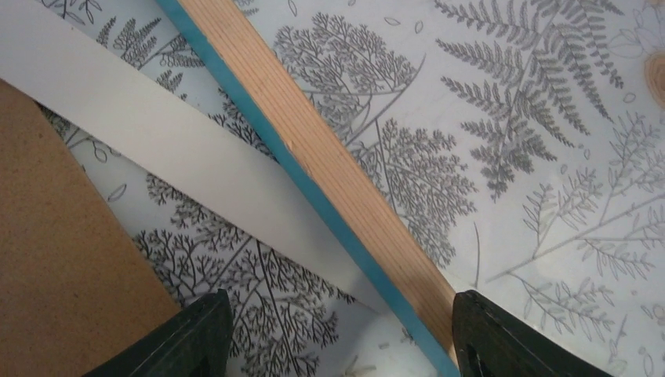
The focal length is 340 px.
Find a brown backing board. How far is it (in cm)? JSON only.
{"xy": [324, 159], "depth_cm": 10.7}
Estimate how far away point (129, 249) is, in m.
0.100
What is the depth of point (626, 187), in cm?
15.5
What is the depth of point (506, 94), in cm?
14.9
